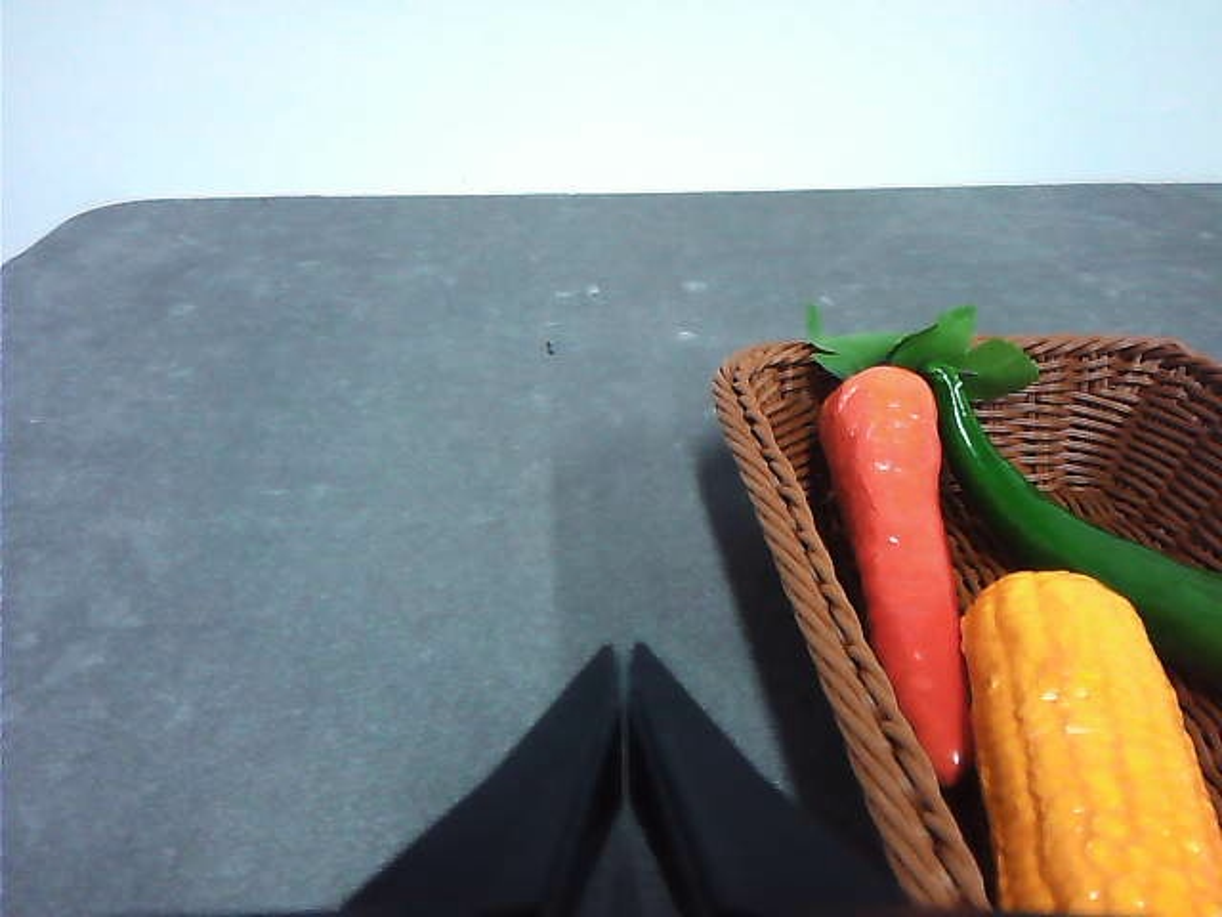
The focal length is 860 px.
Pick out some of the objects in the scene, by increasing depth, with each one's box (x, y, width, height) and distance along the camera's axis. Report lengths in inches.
yellow corn cob: [962, 571, 260, 346], 7.0 in
green chili pepper: [924, 363, 298, 325], 10.1 in
red chili pepper: [819, 365, 151, 420], 11.4 in
brown wicker basket: [714, 336, 508, 571], 13.7 in

